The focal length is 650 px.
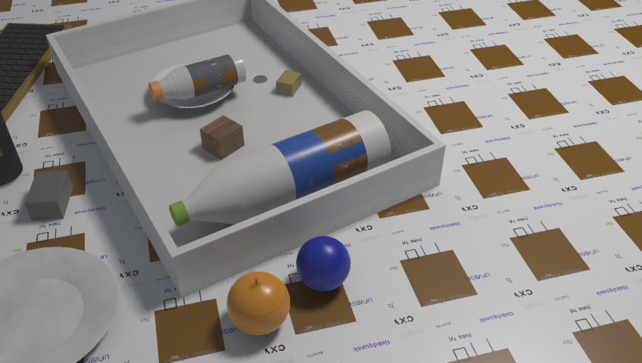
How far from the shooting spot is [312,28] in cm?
129.4

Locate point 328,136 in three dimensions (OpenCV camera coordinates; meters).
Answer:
(0.011, -0.062, 0.883)

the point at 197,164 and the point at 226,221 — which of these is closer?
the point at 226,221

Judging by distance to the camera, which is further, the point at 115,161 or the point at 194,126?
the point at 194,126

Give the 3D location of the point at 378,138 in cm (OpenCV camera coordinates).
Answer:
(8.0, -6.1, 90.2)

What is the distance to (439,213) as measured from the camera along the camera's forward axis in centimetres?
89.9

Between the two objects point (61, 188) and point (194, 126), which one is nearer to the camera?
point (61, 188)

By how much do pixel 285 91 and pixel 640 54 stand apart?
67.9cm

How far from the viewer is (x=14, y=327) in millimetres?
754

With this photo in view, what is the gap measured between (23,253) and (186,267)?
0.230 m

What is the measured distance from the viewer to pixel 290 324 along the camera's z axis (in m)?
0.761

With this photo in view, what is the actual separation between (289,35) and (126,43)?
304 mm

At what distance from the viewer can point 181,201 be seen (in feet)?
2.720

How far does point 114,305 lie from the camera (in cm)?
76.3

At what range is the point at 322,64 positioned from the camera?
43.65 inches

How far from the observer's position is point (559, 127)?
3.437 ft

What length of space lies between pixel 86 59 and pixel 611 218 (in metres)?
0.918
